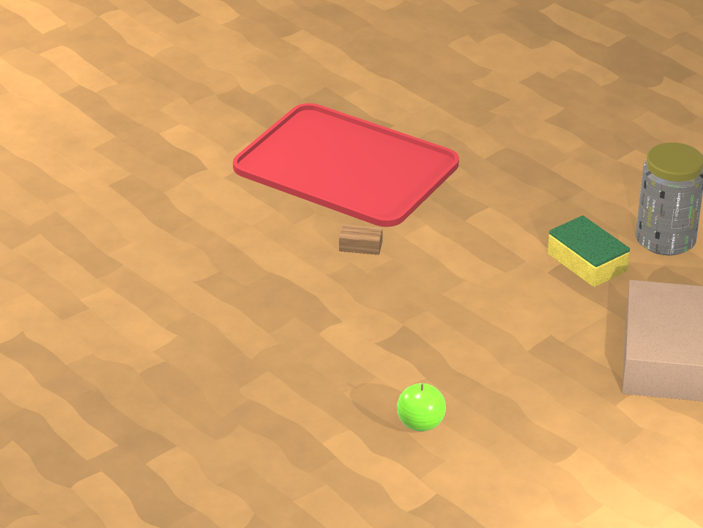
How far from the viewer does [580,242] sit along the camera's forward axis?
9.158 ft

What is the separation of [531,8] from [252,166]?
66.3 cm

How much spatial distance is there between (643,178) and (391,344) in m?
0.436

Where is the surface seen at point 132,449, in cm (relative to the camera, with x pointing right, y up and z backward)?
(-27.2, -23.1, -250.3)

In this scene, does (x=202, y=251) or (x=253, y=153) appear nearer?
(x=202, y=251)

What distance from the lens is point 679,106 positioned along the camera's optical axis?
10.340 ft

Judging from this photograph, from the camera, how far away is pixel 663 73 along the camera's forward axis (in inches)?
127.20

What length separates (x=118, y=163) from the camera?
3.014m

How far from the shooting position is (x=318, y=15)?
337.4cm

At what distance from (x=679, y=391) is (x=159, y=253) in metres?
0.757

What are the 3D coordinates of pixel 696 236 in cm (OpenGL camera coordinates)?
(48.8, 3.9, -284.7)

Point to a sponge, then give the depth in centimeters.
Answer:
(588, 251), 277.5 centimeters

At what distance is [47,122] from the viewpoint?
3102 mm

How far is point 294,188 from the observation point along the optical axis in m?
2.945

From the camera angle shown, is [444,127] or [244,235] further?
[444,127]

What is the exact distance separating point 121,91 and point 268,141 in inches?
10.92

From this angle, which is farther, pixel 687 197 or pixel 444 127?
pixel 444 127

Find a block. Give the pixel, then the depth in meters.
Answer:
(360, 239), 2.821 meters

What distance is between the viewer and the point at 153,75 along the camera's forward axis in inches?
126.63
